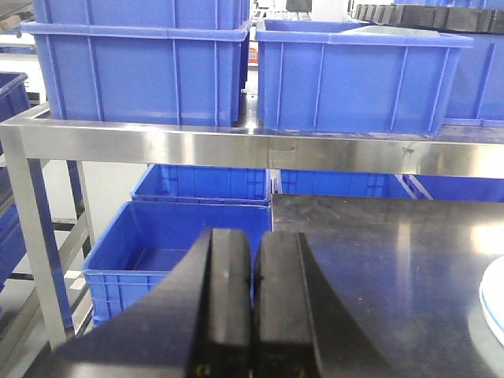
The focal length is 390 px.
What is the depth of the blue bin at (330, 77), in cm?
64.9
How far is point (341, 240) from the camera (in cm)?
53.8
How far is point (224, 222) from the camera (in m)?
1.143
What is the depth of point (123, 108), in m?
0.666
